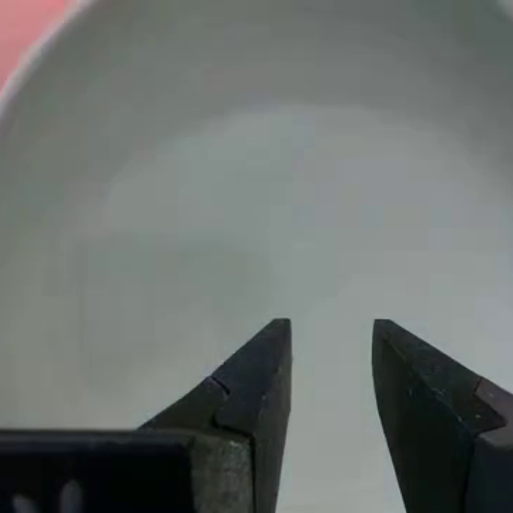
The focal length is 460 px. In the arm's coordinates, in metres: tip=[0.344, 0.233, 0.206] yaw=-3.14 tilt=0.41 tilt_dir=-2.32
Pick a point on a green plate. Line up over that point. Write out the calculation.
Green plate: at (262, 214)
Going straight down, the gripper lands at: (286, 310)
Offset right in the image ≈ -0.008 m
Offset up in the image ≈ 0.032 m
Image right, in the arm's axes = (cos(yaw), sin(yaw)) = (cos(-3.14), sin(-3.14)) = (-1.000, -0.002)
Image up, in the arm's axes = (-sin(yaw), cos(yaw)) = (0.002, -1.000)
Move = offset right × image right + offset up × image up = -0.008 × (-1.000, -0.002) + 0.032 × (0.002, -1.000) = (0.008, -0.032) m
Target = tip + move = (0.344, 0.233) + (0.008, -0.032) = (0.352, 0.201) m
Distance to move = √(0.008² + (-0.032)²) = 0.033 m
Already lined up (within 0.02 m)? 0.033 ≥ 0.02, so no
